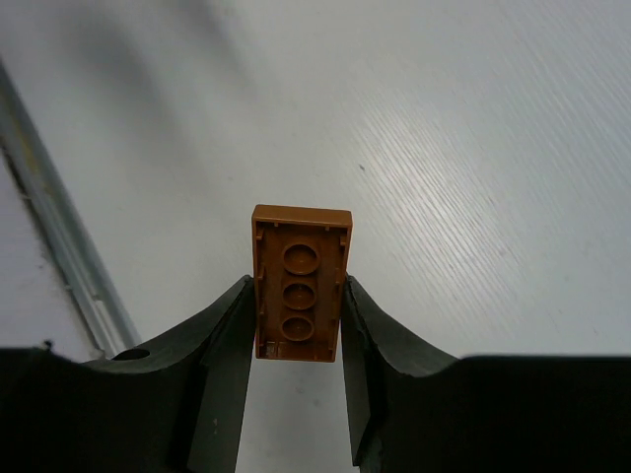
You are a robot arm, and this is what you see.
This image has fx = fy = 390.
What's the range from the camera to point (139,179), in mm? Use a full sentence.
The range from the camera to point (139,179) is 330 millimeters.

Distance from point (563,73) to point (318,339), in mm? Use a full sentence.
The segment joining point (318,339) and point (563,73) has a length of 281 millimeters.

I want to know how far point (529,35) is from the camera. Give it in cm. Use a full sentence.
Seen from the camera, point (529,35) lies at a depth of 29.0 centimeters.

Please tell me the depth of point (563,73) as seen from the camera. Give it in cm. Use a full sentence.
The estimated depth of point (563,73) from the camera is 28.5 centimeters.

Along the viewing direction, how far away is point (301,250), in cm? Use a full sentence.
In camera coordinates, point (301,250) has a depth of 13.1 centimeters.

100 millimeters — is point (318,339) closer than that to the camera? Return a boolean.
false

